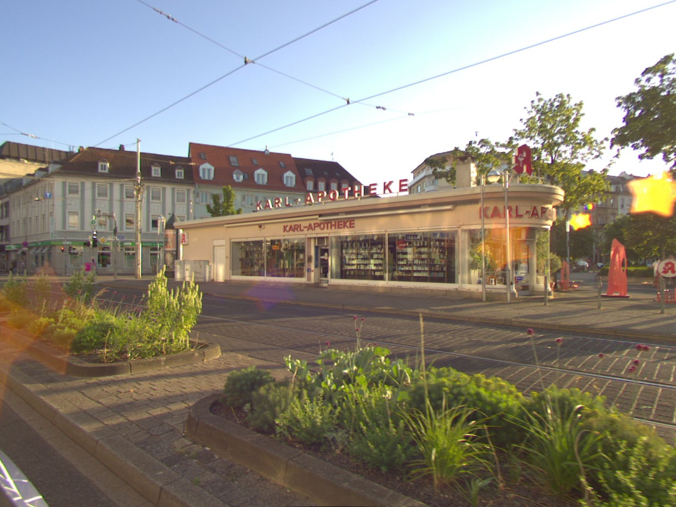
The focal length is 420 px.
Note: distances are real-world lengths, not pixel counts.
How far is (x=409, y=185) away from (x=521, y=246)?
17.7 ft

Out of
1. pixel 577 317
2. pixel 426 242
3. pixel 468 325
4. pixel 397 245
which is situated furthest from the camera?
pixel 397 245

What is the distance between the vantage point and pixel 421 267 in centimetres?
3775

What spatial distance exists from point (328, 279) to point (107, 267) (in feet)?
128

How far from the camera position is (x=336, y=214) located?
66.0ft

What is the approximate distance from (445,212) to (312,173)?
167ft

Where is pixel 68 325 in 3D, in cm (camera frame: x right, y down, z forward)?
(-435, 112, 676)

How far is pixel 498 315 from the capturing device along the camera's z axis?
451 inches

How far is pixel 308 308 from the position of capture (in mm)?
13350

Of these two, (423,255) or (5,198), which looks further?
(5,198)

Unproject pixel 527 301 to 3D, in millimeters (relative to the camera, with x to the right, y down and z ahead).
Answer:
(6520, 1604, 14572)

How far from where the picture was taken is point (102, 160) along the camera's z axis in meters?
52.2

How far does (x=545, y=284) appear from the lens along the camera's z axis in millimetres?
16131

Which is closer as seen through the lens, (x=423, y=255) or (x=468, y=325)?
(x=468, y=325)

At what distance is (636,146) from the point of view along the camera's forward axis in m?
14.3

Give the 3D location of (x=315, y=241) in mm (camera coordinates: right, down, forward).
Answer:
(-1143, -589, 21646)

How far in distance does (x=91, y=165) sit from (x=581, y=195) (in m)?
52.3

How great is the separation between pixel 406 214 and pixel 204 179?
43.8m

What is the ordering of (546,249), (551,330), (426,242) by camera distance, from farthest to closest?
1. (426,242)
2. (546,249)
3. (551,330)

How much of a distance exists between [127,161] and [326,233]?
43.7 m

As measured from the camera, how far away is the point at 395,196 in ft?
57.7

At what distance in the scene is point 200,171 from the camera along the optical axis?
55.3 m

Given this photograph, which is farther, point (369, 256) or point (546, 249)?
point (369, 256)
